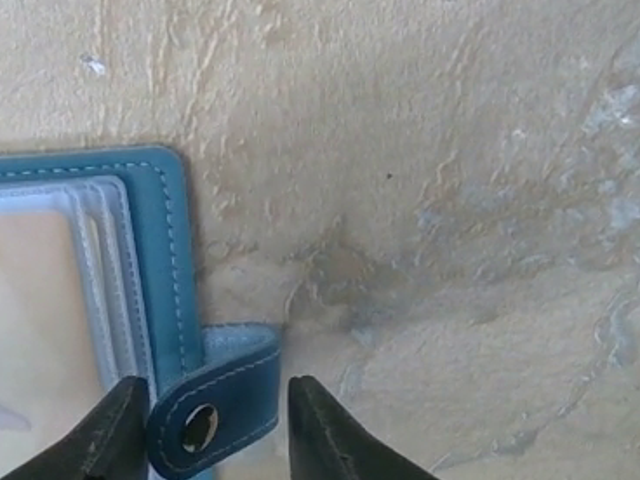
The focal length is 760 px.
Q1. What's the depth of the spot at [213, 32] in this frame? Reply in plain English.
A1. In camera coordinates, the spot at [213, 32] has a depth of 14 centimetres.

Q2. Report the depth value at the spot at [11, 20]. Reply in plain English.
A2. The z-distance from the camera to the spot at [11, 20] is 13 centimetres.

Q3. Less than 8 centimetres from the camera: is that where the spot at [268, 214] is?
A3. No

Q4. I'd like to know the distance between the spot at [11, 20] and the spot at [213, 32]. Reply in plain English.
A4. As the crow flies, the spot at [11, 20] to the spot at [213, 32] is 4 centimetres.

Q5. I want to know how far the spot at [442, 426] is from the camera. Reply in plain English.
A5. The spot at [442, 426] has a depth from the camera of 18 centimetres.

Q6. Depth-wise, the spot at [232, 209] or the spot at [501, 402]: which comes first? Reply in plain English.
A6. Between the spot at [501, 402] and the spot at [232, 209], the nearer to the camera turns out to be the spot at [232, 209].

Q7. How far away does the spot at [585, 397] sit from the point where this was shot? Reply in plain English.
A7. The distance between the lens and the spot at [585, 397] is 18 centimetres.

